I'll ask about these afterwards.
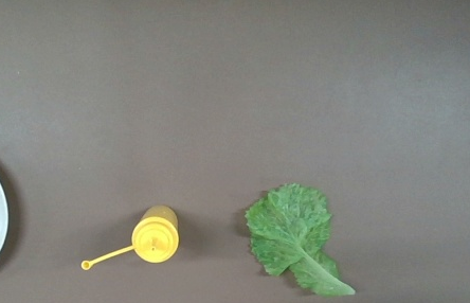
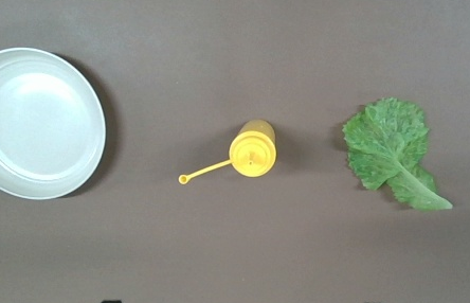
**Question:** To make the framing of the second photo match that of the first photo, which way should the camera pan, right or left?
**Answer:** right

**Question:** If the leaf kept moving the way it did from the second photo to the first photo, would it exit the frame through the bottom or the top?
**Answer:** the bottom

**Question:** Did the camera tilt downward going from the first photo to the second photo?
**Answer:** yes

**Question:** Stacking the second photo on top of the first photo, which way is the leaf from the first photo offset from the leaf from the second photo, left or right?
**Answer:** left

